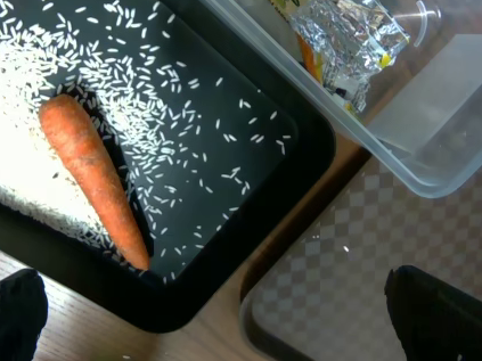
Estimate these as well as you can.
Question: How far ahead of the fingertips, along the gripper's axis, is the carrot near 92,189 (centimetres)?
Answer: It's 13 cm.

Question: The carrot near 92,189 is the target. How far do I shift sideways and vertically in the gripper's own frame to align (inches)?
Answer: You'd move 3 in to the left and 2 in down.

